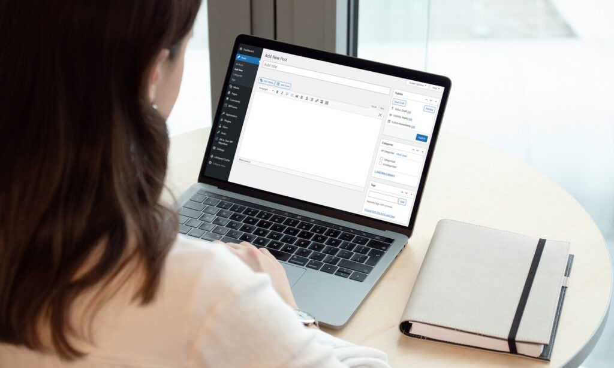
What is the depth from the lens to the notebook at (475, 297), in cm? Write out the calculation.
Edges: (415, 278), (561, 306)
Actual size across the line of sight ≈ 16.1 cm
Size in the image = √((561 - 415)² + (306 - 278)²) = 149 px
Focal length ≈ 1310 px
Depth = focal length · actual size / size in the image = 1310 · 16.1 / 149 = 141.6 cm
